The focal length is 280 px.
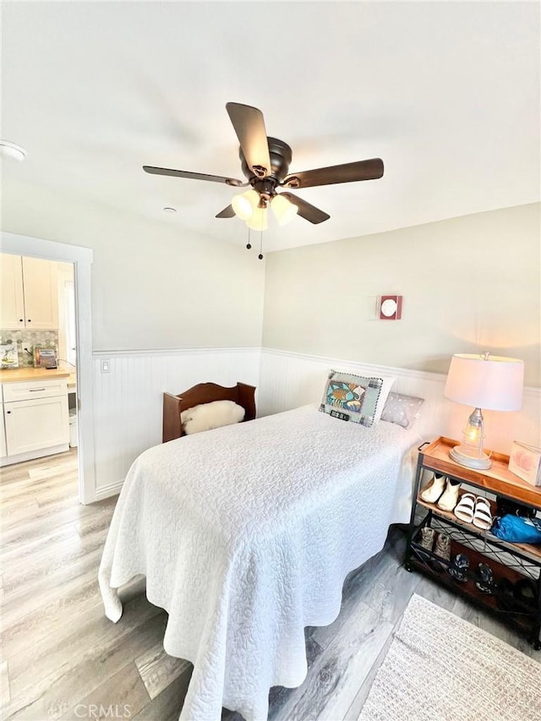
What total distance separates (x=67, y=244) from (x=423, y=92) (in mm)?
2373

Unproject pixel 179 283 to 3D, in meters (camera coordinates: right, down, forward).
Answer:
(-0.91, -0.77, 2.87)

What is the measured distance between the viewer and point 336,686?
126cm

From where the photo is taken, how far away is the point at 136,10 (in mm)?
849

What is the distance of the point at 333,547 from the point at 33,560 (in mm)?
1952

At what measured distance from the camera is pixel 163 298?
2768 mm

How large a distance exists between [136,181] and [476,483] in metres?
2.85

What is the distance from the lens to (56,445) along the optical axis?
126 inches

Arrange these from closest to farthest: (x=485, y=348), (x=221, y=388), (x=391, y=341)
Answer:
1. (x=485, y=348)
2. (x=391, y=341)
3. (x=221, y=388)

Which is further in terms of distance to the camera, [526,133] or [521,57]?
[526,133]

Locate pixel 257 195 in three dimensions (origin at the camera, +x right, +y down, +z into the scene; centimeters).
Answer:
(-7, -83, 143)

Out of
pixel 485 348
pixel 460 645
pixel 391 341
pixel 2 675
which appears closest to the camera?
pixel 2 675

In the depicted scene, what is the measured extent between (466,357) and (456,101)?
1.42m

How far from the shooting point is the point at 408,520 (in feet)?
6.70

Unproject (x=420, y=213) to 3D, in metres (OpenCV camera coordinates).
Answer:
(1.14, -1.12, 2.17)

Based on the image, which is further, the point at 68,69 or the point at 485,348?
the point at 485,348

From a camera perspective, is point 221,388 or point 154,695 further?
point 221,388

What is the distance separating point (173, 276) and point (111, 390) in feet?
3.99

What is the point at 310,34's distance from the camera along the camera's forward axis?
89cm

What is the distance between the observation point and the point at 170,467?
4.69 ft

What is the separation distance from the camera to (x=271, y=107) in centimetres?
120

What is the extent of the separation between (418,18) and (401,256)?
5.97 ft

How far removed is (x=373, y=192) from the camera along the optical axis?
1.88 metres
